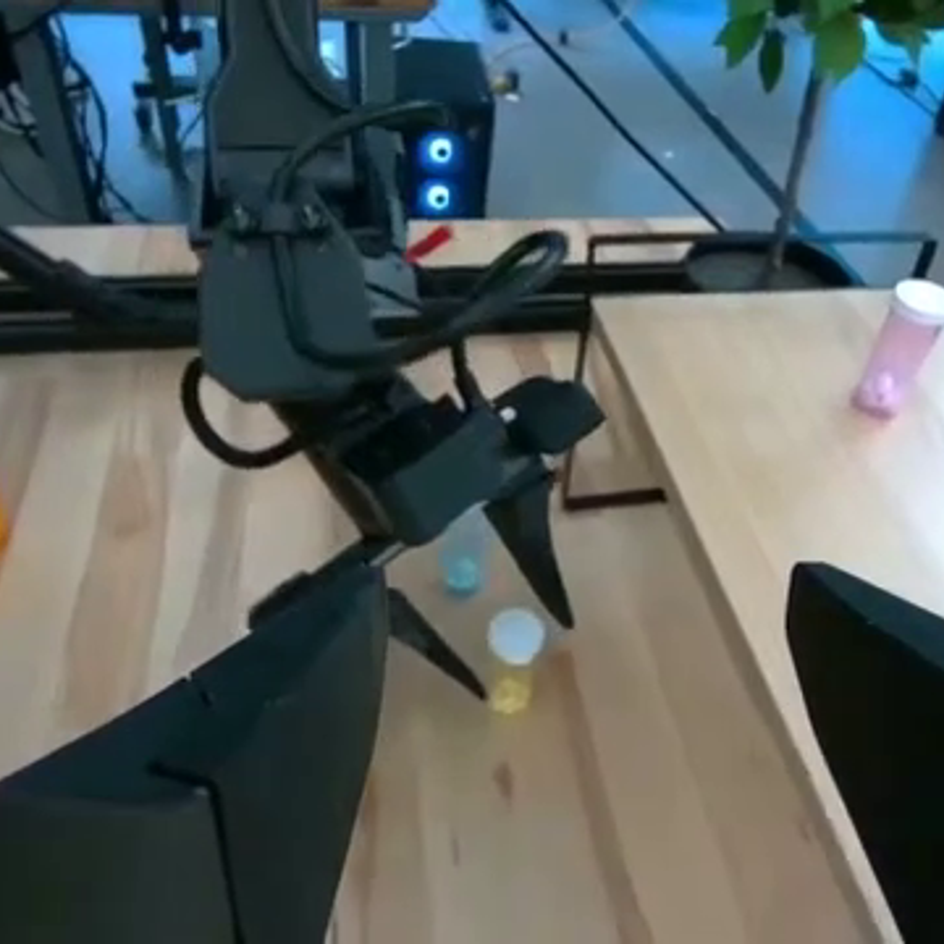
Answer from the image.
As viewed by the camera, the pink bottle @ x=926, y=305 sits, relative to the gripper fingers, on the right.
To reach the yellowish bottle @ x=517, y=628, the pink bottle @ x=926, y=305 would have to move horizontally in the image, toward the left.
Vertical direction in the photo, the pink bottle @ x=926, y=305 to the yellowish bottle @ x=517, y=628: down.
